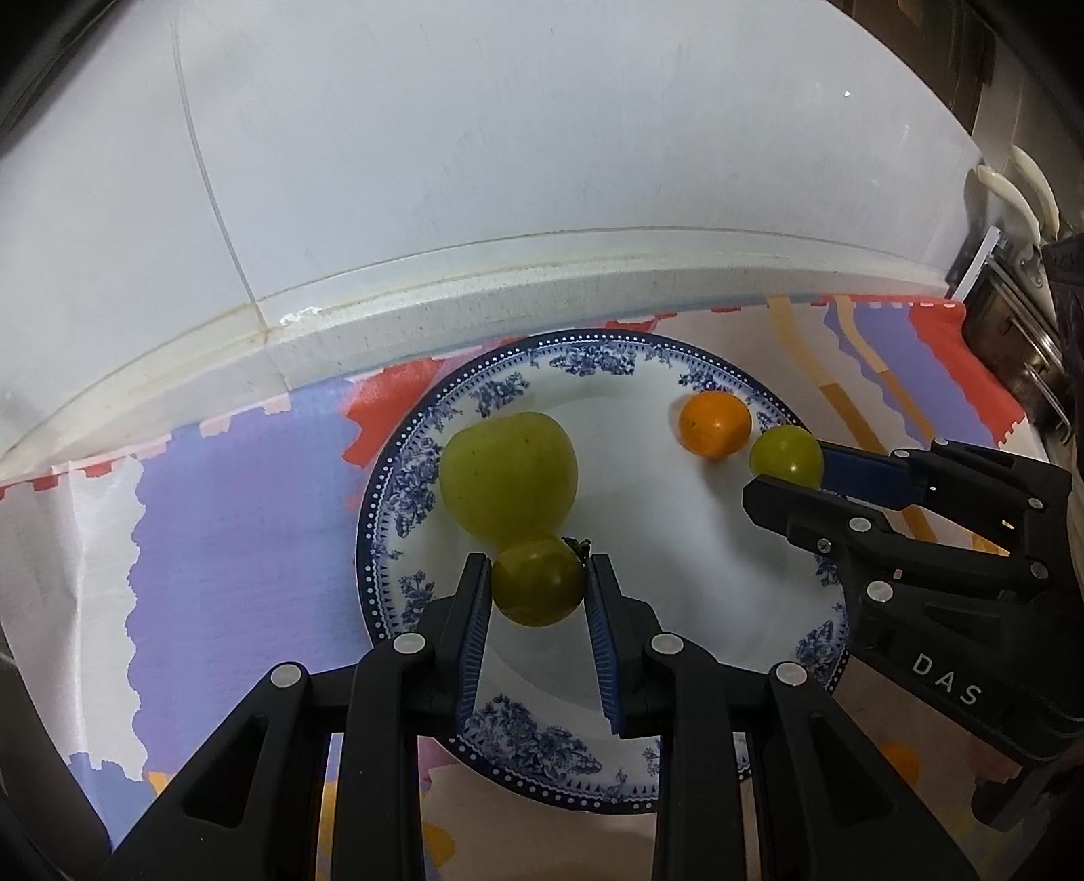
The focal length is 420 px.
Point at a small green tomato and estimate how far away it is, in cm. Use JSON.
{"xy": [538, 589], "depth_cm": 10.3}
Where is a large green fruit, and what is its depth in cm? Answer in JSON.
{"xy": [509, 481], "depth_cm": 13.2}
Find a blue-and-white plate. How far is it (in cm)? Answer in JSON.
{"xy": [623, 772], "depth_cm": 10.7}
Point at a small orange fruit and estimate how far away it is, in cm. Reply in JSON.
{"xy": [714, 424], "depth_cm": 17.1}
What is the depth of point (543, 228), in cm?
18.7
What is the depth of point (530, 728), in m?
0.117
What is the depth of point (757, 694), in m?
0.060
